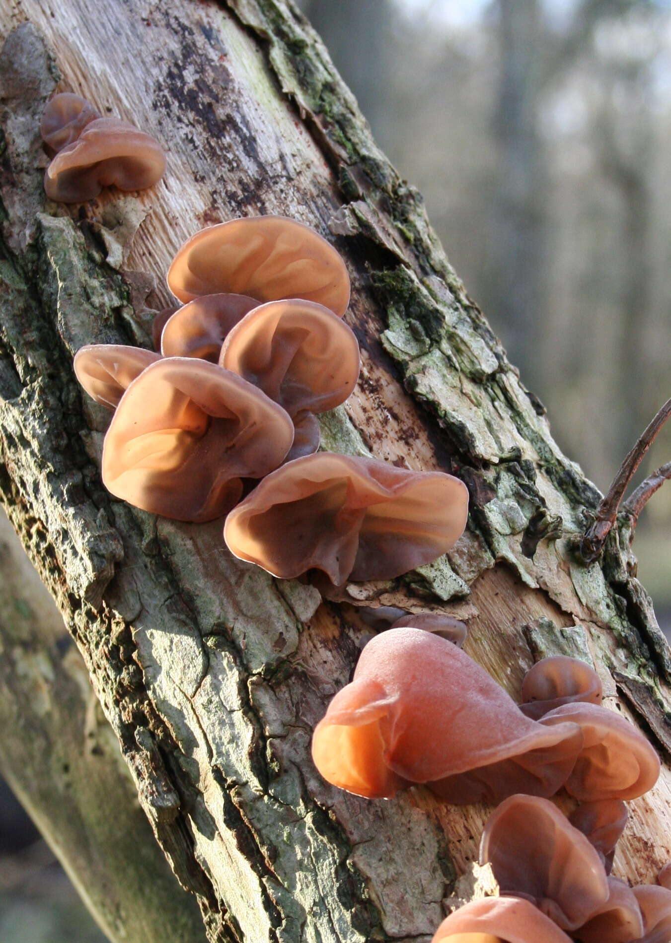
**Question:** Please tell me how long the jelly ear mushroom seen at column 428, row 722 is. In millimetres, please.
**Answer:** 60 millimeters

